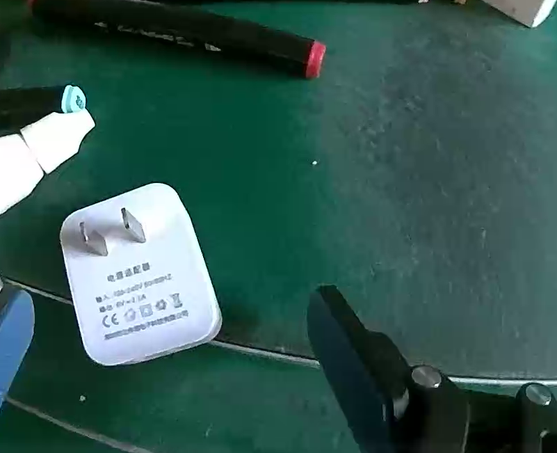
- depth reading for pixel (398, 94) (cm): 16
- farther of pixel (297, 395) and pixel (494, 22): pixel (494, 22)
- foreground pick, pixel (407, 76) vs pixel (341, 360): pixel (341, 360)
